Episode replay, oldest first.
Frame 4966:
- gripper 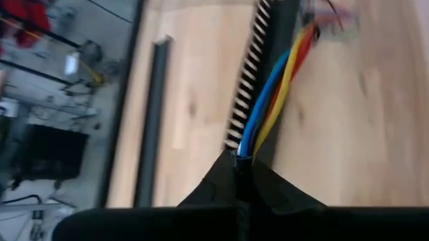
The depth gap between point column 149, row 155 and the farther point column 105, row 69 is 2.16 meters.
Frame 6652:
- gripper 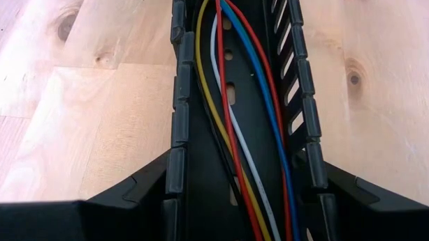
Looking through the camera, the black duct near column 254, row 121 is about 0.10 meters away.
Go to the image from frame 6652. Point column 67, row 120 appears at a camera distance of 0.13 meters.
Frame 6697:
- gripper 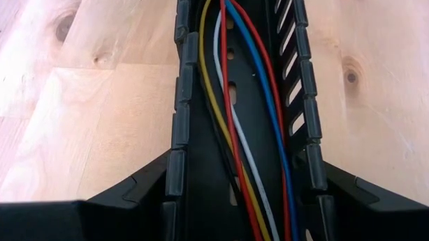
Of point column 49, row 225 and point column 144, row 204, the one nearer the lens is point column 49, row 225.
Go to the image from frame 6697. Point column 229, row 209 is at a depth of 0.09 meters.
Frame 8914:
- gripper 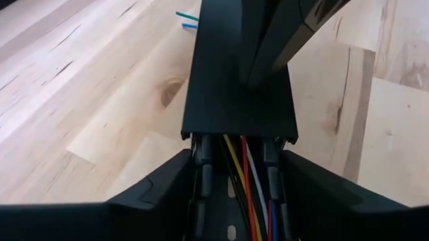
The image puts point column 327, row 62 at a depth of 0.18 meters.
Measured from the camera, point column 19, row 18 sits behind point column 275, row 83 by 0.12 meters.
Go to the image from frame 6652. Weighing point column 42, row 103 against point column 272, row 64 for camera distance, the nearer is point column 272, row 64.
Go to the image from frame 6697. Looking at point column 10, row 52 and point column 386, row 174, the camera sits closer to point column 386, row 174.
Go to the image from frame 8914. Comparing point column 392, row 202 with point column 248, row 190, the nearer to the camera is point column 392, row 202.
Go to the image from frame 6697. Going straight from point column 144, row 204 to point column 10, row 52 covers 0.17 meters.
